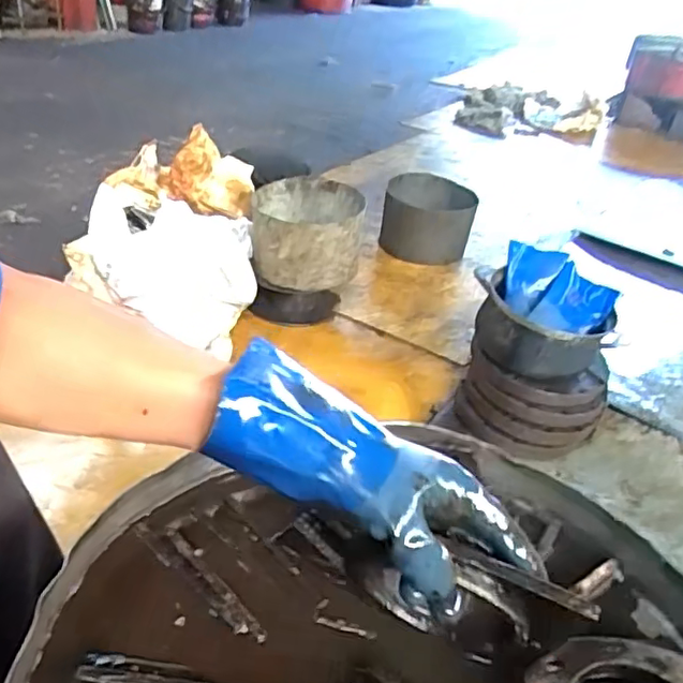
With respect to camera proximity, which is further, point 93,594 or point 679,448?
point 679,448

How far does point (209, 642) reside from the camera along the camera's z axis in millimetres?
525

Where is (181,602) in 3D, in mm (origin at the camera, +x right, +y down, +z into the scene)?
(-146, 237, 551)

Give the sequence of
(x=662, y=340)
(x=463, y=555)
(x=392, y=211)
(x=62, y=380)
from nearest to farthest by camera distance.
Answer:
(x=62, y=380), (x=463, y=555), (x=662, y=340), (x=392, y=211)

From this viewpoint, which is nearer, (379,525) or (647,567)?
(379,525)

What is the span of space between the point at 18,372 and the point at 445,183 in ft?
6.185

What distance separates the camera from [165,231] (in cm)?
152.7

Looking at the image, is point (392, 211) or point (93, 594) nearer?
point (93, 594)

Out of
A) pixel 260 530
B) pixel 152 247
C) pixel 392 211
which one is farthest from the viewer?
pixel 392 211

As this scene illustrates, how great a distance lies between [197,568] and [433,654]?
221mm

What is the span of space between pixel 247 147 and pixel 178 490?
2.419 m

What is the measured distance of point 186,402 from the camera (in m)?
0.389

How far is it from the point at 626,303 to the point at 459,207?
545 mm

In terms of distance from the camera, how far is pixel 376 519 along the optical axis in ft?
1.277

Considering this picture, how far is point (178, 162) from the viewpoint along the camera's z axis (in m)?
1.572

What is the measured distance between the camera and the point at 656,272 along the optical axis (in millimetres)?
2085

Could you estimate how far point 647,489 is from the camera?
1.238 meters

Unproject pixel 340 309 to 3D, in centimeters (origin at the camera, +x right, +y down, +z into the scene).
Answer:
(-1.3, -8.9, 177.3)

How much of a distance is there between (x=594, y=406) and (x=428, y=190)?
101.8cm

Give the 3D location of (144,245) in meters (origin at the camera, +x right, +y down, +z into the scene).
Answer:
(-0.496, -0.241, 1.529)

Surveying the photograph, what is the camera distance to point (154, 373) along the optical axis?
0.382 metres

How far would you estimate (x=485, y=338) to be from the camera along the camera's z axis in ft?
4.042

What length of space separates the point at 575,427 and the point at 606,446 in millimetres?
131
